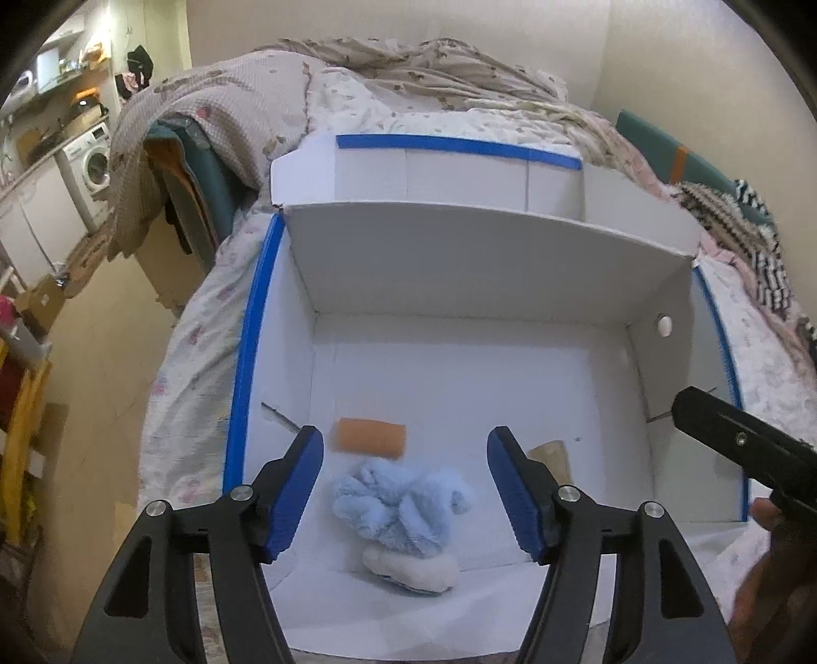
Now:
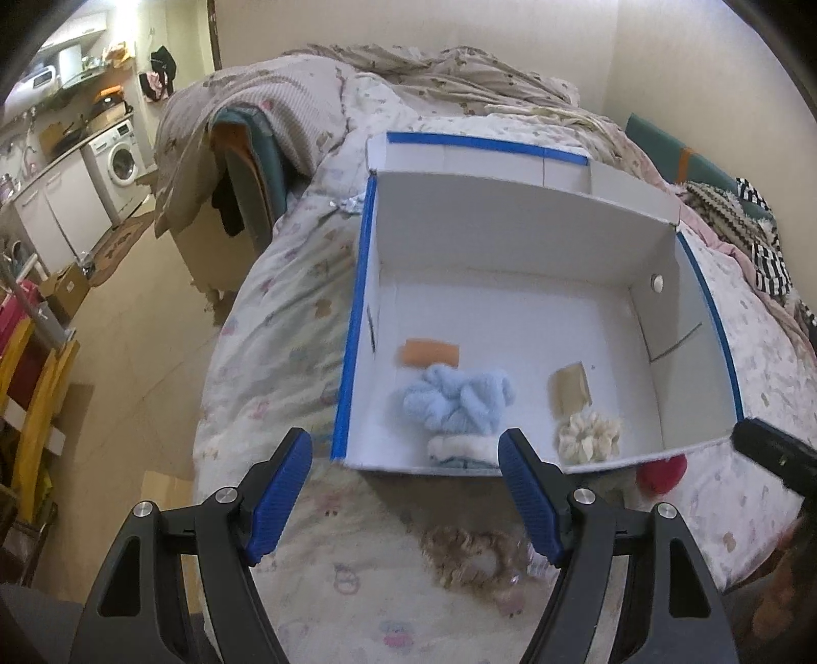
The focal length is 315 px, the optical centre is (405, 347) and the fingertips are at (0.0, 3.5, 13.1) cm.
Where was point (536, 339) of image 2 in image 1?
[507, 409]
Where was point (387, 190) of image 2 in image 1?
[304, 227]
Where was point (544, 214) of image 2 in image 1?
[523, 249]
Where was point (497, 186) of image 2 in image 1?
[455, 214]
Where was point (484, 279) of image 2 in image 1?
[445, 327]
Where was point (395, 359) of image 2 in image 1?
[330, 440]
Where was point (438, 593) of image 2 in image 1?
out of view
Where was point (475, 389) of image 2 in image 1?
[417, 503]
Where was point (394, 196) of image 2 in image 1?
[316, 233]
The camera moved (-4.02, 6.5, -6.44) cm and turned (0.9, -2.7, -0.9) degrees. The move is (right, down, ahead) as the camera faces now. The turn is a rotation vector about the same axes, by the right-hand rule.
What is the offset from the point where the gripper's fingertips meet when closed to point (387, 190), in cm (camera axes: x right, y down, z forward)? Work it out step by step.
Match in image 1: (304, 227)
Lens distortion: too large to triangulate
Estimated depth ≈ 25.2 cm
Right of the camera ≈ -1.5 cm
Down from the camera ≈ -13.8 cm
Offset = (right, down, depth) − fingertips = (-1.5, -13.8, 25.2) − (0.0, 3.5, 13.1) = (-1.5, -17.3, 12.1) cm
Is that point where the fingertips would close? no
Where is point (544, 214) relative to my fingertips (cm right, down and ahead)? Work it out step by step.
Match in image 1: (523, 249)
Lens distortion: too large to triangulate
Estimated depth ≈ 26.3 cm
Right of the camera ≈ 13.4 cm
Down from the camera ≈ -12.8 cm
Offset = (right, down, depth) − fingertips = (13.4, -12.8, 26.3) − (0.0, 3.5, 13.1) = (13.4, -16.3, 13.2) cm
Is that point where the fingertips would close? no
